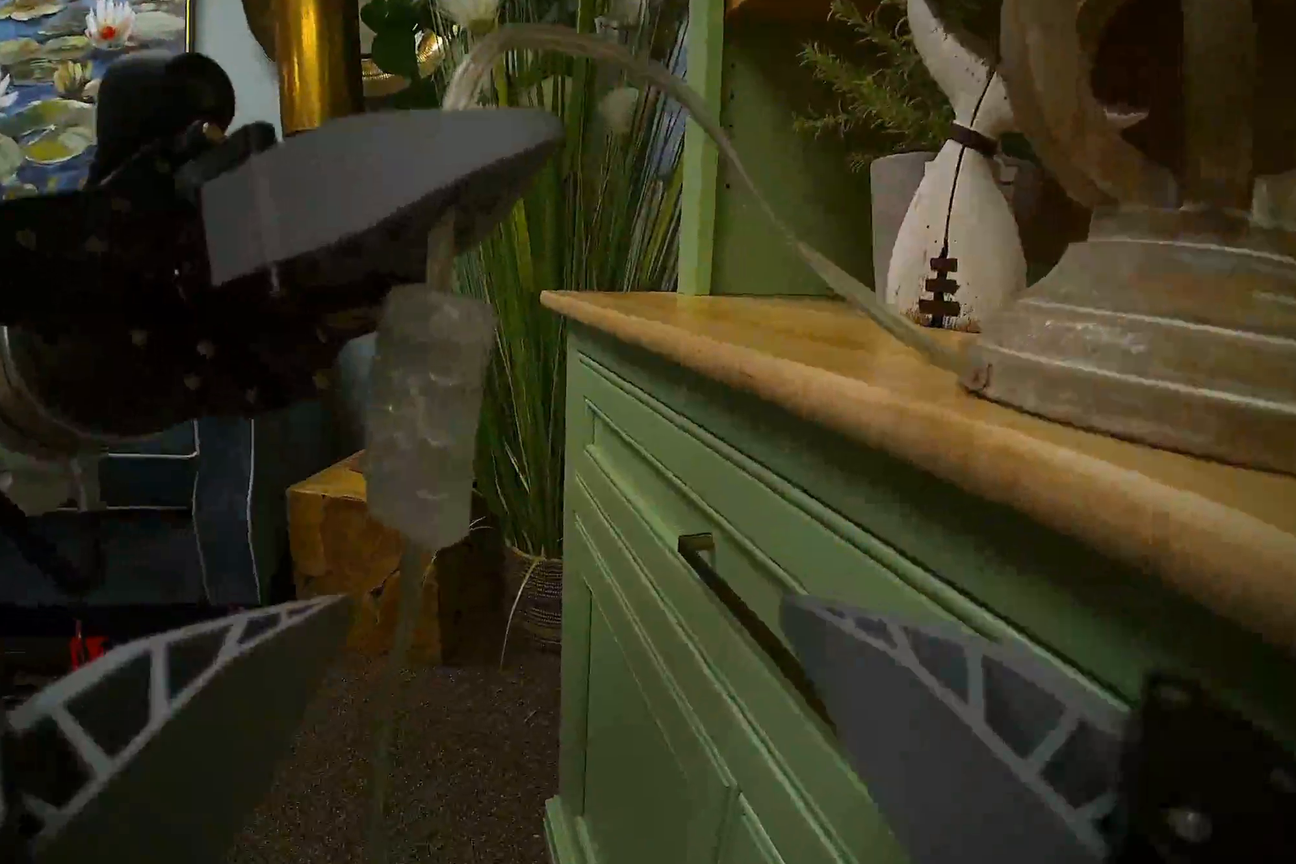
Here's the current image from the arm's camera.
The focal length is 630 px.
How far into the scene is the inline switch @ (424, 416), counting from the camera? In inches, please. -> 5.6 inches
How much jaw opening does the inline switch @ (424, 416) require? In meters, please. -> 0.028 meters
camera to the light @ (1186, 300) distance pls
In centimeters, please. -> 12.6 centimeters
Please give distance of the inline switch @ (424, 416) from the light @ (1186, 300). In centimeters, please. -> 18.5 centimeters
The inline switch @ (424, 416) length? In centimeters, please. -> 6.0 centimeters
